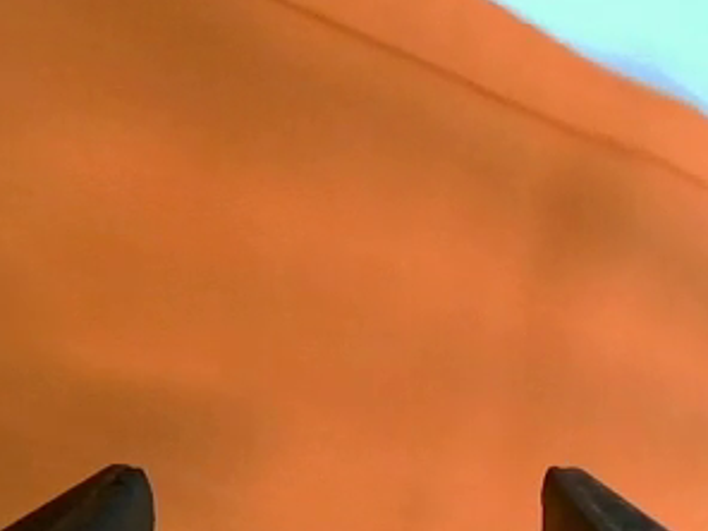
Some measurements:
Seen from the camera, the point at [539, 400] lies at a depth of 26 centimeters.
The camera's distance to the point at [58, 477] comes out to 17 centimeters.
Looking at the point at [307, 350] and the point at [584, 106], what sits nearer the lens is the point at [307, 350].
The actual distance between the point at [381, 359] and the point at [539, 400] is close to 6 centimeters.
